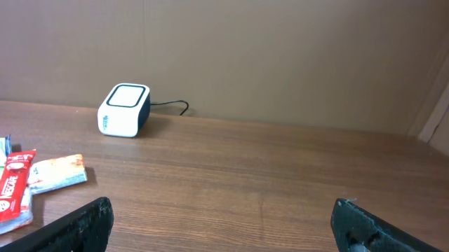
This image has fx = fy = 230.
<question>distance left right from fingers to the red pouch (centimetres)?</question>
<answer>28.6 cm to the left</answer>
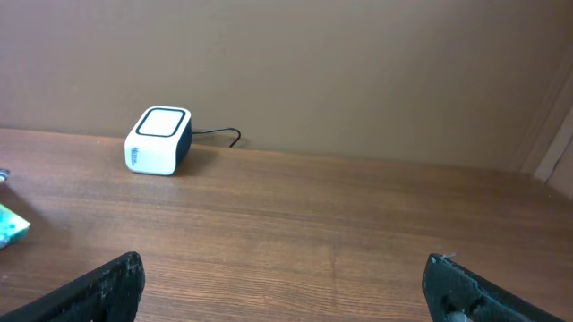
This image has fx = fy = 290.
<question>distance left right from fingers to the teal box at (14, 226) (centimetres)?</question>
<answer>31.2 cm to the left</answer>
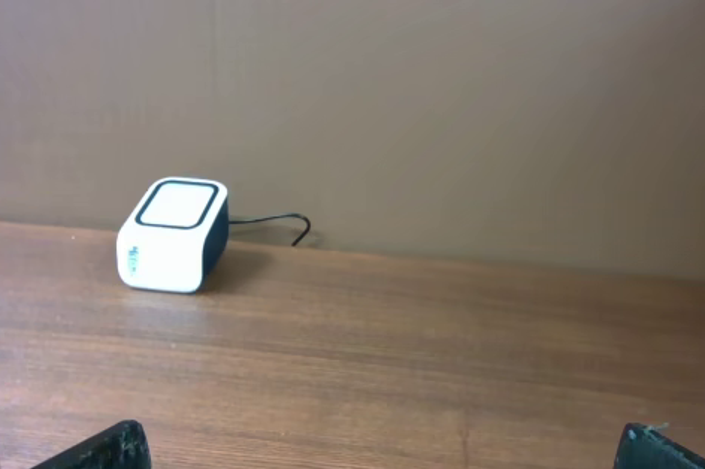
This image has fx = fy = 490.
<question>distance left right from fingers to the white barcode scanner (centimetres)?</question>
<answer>21.4 cm to the left</answer>
